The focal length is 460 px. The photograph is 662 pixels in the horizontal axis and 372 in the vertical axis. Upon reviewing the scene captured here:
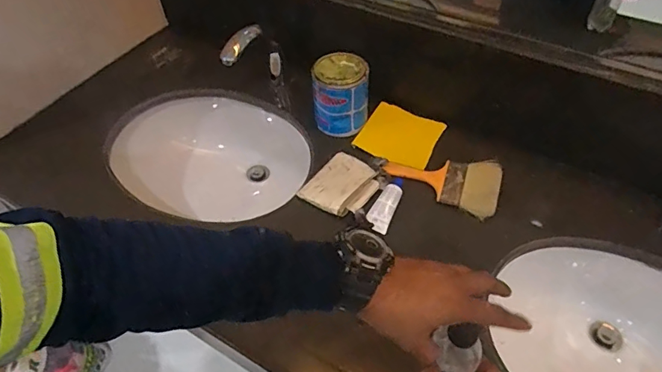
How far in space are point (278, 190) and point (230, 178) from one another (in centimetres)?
12.2

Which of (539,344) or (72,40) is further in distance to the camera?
(72,40)

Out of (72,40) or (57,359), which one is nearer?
(72,40)

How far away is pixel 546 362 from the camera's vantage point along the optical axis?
0.824 m

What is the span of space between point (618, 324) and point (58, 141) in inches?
47.14

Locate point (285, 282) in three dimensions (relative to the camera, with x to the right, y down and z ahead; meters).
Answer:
(-0.038, 0.079, 0.378)

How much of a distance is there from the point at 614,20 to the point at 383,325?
44.12 inches

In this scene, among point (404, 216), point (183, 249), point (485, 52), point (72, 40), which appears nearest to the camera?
point (183, 249)

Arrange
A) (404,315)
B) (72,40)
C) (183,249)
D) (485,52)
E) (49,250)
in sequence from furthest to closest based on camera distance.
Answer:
(72,40)
(485,52)
(404,315)
(183,249)
(49,250)

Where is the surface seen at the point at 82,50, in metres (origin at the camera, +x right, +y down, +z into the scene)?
(-0.561, -0.306, 1.033)

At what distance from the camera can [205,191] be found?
1.109 meters

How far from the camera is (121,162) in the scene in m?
1.027

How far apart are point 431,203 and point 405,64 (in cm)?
31.4

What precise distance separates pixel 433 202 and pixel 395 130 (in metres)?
0.193

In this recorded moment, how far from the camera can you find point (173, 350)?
146.1cm

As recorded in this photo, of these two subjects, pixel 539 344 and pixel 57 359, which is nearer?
pixel 539 344

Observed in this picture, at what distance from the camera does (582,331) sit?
85.8 cm

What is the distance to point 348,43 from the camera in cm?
97.6

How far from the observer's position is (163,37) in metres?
1.158

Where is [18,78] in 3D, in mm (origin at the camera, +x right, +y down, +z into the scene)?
(-670, -231, 984)

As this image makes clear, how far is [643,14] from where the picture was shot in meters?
1.120

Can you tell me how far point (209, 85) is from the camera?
1.096 metres

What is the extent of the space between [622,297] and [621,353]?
11.0cm
